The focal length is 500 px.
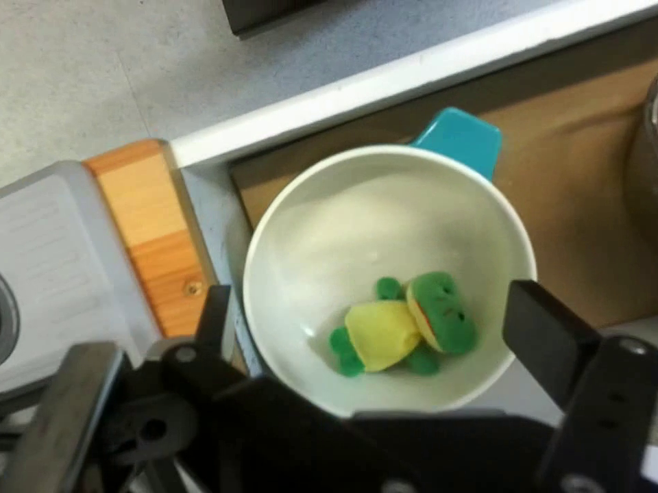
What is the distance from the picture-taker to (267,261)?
0.23 metres

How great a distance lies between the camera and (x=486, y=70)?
8.32 inches

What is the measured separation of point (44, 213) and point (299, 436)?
154 millimetres

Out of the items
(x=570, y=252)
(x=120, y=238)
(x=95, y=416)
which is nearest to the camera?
(x=95, y=416)

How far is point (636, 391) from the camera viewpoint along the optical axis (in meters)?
0.09

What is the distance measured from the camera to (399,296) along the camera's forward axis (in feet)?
0.83

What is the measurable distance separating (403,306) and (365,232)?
4.0 cm

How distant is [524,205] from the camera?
10.68 inches

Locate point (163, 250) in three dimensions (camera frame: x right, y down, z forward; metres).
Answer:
(-0.067, 0.002, 0.199)

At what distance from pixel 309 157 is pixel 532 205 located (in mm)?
119

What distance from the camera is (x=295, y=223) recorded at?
238 millimetres

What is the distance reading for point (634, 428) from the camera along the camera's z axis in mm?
82

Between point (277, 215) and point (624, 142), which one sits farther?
point (624, 142)

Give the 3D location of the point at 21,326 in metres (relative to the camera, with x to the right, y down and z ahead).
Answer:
(-0.123, 0.032, 0.192)

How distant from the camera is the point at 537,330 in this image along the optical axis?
0.447 ft

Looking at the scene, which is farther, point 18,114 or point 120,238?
point 18,114

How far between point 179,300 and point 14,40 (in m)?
0.80
